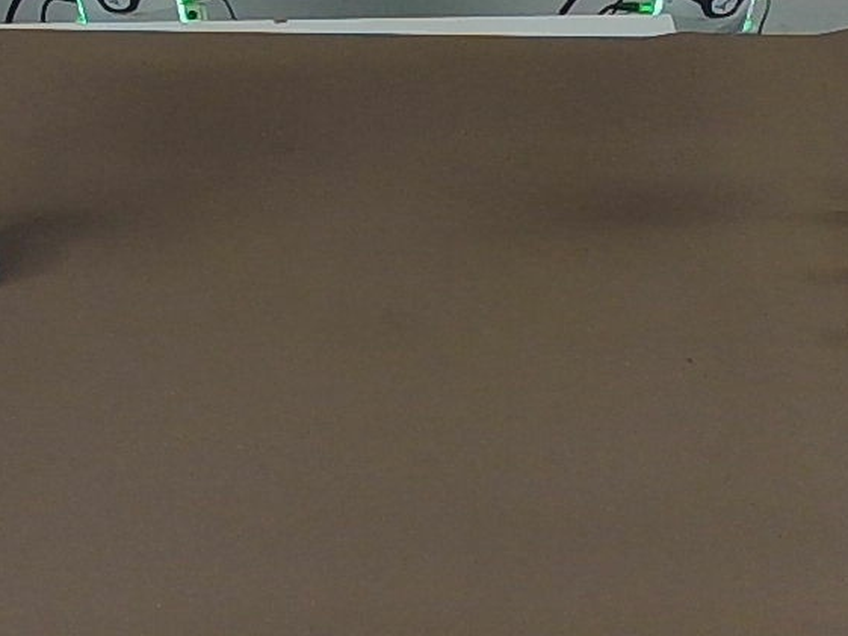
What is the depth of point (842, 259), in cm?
104.1
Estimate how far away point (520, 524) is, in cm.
86.8
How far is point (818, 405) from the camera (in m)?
0.938
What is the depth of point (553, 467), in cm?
90.0
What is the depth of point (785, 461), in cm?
90.2
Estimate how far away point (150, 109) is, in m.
1.161
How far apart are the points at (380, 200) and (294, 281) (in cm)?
14.5
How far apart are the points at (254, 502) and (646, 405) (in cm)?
39.9
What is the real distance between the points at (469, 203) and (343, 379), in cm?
26.5
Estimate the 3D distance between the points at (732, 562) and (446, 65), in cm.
67.4
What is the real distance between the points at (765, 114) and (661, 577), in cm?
60.1
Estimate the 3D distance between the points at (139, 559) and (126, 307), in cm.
26.8
